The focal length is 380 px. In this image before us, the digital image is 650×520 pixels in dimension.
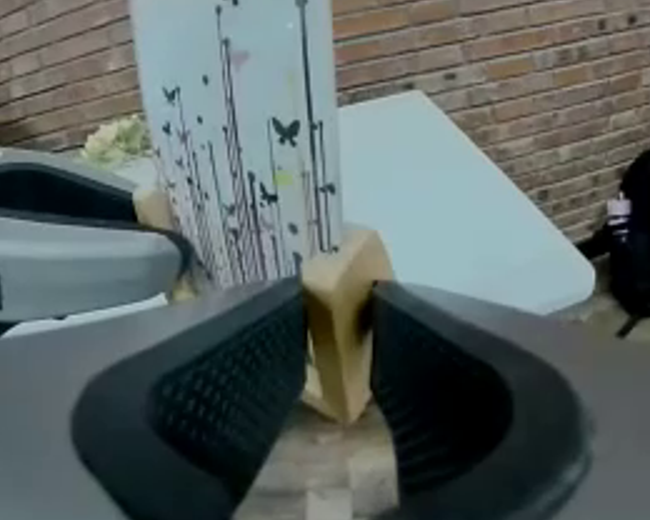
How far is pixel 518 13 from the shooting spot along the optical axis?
697 millimetres

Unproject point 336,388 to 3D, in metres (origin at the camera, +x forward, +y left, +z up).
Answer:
(0.135, -0.003, -0.043)

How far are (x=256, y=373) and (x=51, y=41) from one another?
1117 mm

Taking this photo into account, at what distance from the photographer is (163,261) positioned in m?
0.143

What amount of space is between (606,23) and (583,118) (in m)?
0.270

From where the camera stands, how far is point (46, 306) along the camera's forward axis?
0.422 feet

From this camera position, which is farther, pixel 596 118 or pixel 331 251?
pixel 596 118

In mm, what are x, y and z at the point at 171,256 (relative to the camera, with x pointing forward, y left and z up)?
(144, 58, -1)

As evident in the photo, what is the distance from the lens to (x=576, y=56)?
2.482 feet

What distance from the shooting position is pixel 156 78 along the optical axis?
0.107 meters

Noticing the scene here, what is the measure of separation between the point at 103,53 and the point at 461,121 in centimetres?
93.8

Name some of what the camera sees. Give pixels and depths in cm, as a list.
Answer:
- panel [233,108]: 10.0 cm

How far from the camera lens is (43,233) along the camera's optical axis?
12.0cm

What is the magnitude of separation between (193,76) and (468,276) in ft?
0.923

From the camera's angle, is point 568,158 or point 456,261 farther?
point 568,158

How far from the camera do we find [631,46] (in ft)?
2.396

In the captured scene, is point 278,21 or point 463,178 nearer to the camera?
point 278,21

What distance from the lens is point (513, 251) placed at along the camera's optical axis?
32.6 centimetres
